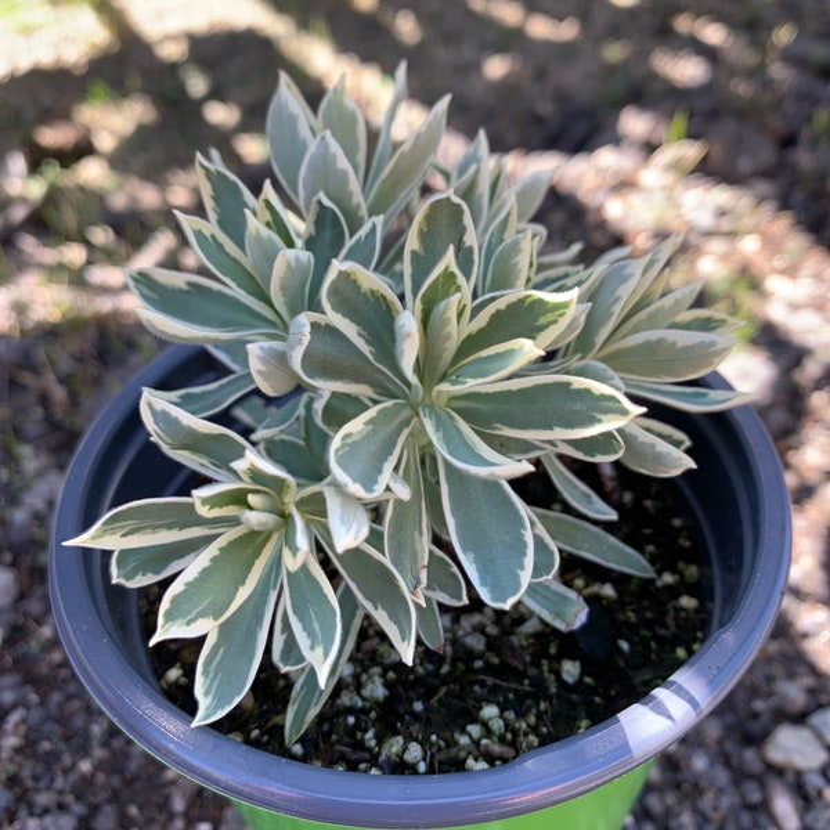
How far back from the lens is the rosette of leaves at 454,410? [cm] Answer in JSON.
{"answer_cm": 29.7}
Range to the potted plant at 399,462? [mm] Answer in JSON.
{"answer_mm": 299}
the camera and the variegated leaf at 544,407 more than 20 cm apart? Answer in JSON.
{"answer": true}
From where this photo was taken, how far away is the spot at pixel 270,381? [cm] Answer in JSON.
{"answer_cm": 28.6}
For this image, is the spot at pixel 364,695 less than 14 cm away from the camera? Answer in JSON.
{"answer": false}
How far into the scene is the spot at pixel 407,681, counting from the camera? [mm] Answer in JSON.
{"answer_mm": 347}
